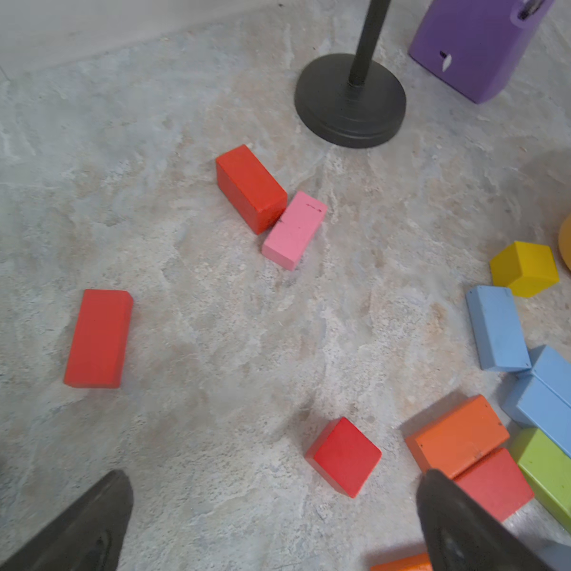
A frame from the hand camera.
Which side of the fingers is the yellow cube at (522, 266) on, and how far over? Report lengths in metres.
Maybe 0.179 metres right.
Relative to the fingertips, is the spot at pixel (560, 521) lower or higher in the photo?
In the photo, the spot at pixel (560, 521) appears lower than the fingertips.
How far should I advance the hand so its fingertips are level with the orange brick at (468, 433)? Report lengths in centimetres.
7.9 centimetres in the pointing direction.
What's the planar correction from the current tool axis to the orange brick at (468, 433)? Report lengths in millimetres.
The gripper should go 119 millimetres right and 73 millimetres down.
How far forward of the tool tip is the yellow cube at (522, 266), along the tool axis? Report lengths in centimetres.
15.5 centimetres.
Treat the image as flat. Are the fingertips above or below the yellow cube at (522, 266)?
In the image, the fingertips are below the yellow cube at (522, 266).
